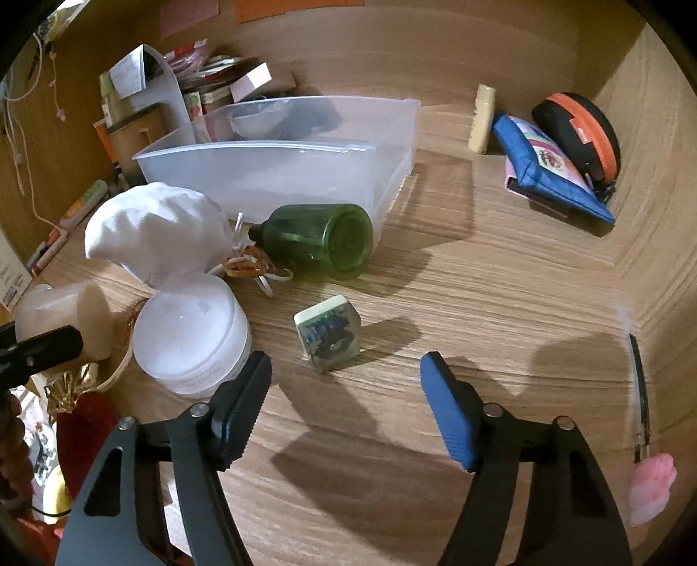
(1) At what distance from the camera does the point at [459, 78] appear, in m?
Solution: approximately 0.264 m
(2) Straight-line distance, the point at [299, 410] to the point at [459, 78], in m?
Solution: approximately 0.424 m
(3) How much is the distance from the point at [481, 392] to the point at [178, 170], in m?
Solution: approximately 0.273 m
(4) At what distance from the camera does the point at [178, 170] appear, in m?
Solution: approximately 0.185 m
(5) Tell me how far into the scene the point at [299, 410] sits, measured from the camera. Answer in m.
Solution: approximately 0.116 m
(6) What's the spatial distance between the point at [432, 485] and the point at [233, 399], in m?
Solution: approximately 0.090 m
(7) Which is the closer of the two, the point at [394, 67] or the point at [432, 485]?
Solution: the point at [432, 485]
